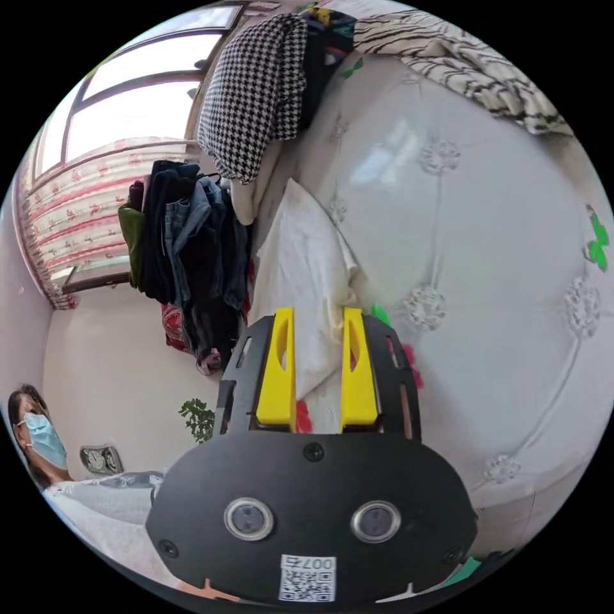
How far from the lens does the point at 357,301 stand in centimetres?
19.2

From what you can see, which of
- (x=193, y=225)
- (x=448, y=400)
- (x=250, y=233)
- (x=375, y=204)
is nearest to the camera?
(x=448, y=400)

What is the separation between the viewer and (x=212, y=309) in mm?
663

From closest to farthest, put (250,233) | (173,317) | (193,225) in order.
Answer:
1. (193,225)
2. (250,233)
3. (173,317)

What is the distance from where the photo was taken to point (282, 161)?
1.026 feet

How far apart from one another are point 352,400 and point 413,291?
0.11 meters

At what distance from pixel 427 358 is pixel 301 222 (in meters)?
0.23

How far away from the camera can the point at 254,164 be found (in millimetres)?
227

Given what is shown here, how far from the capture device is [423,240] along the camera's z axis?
0.400 feet

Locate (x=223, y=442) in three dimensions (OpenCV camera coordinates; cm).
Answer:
(-2.6, 4.2, 4.5)

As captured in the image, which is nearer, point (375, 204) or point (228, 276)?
point (375, 204)

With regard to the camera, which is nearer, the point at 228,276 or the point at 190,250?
the point at 190,250

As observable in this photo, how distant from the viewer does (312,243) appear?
9.03 inches

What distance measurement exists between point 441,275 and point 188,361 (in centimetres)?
177.2

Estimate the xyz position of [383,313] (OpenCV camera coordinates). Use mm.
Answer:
(75, 1, 164)

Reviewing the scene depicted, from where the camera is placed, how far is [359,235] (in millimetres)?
177

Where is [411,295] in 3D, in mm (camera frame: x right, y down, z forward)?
(90, -14, 137)

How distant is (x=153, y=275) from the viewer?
39.4cm

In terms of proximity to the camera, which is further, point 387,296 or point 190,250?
point 190,250

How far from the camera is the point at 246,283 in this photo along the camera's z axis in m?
0.62

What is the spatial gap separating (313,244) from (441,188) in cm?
16.3

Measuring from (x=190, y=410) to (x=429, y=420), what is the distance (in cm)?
127.3

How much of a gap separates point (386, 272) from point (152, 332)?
193.0 centimetres
